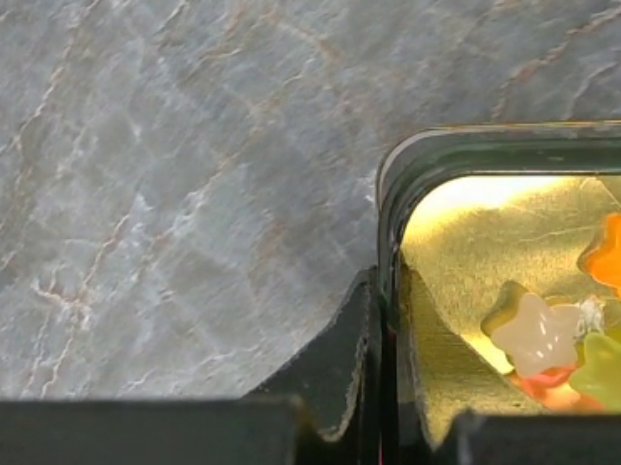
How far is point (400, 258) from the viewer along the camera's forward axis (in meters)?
0.149

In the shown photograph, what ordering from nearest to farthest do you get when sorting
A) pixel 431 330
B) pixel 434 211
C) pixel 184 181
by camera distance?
pixel 431 330 → pixel 434 211 → pixel 184 181

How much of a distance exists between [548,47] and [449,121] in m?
0.034

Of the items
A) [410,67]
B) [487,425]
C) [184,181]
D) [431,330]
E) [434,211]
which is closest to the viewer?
[487,425]

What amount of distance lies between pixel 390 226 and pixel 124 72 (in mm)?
104

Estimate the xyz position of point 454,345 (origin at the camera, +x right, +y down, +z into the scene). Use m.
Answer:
(0.022, 0.017, 0.097)

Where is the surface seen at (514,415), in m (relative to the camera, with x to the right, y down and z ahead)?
(0.010, 0.009, 0.033)

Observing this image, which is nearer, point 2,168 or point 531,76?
point 531,76

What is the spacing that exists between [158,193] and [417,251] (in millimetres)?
91

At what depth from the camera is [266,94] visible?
196 mm

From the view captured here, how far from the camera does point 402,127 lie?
188 mm

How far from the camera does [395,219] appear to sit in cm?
15.1

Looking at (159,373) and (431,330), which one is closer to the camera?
(431,330)

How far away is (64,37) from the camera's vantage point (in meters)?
0.209

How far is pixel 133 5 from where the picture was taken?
0.201 m

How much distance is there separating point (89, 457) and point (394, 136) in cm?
16.4

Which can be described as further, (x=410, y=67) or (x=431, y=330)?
(x=410, y=67)

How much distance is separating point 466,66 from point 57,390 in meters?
0.172

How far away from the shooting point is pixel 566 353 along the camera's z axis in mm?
154

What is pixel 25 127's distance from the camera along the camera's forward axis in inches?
8.60

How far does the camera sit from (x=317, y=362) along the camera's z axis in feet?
0.308

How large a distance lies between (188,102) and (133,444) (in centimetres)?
17.8

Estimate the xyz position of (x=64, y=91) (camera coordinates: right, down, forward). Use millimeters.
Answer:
(-75, -44, 212)
